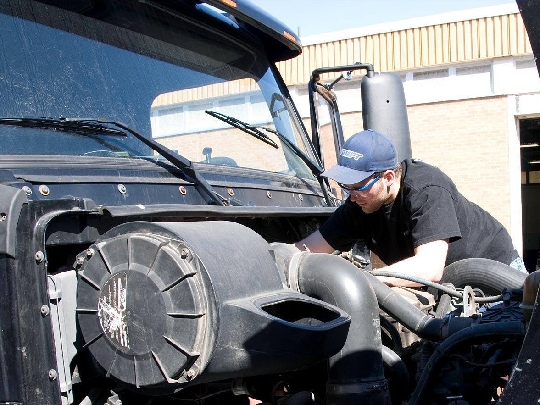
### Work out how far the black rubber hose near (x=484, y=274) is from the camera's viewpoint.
3.02 metres.

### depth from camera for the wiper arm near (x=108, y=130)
2.51 metres.

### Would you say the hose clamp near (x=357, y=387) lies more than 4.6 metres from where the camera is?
No.

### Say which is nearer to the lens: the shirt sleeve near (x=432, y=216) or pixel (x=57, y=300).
Pixel (x=57, y=300).

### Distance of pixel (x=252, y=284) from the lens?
2.14 metres.

